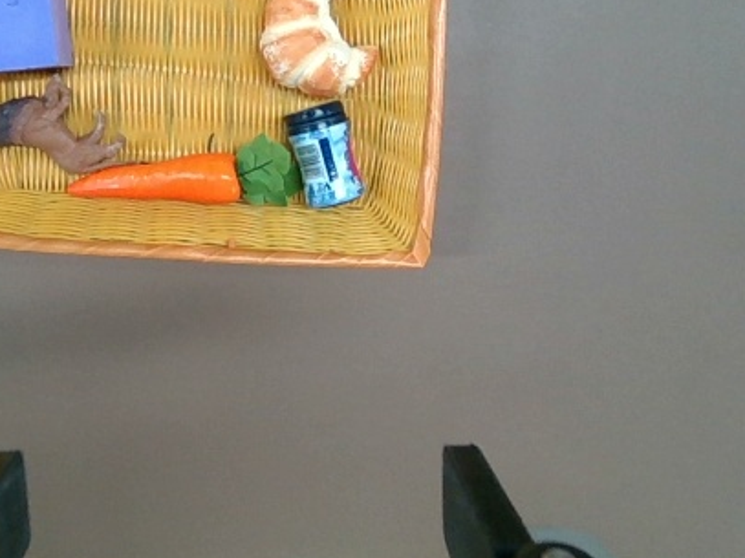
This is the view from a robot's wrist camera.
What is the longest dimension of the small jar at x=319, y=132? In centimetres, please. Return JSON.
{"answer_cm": 7.7}
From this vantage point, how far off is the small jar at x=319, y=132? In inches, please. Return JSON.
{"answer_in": 21.5}
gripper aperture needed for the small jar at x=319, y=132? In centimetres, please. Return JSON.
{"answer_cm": 4.2}
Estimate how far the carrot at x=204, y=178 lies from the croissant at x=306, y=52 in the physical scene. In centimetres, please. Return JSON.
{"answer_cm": 12.6}
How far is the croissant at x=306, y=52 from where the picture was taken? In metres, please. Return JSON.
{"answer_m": 0.534}
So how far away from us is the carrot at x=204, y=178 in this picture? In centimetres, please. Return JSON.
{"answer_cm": 56.0}
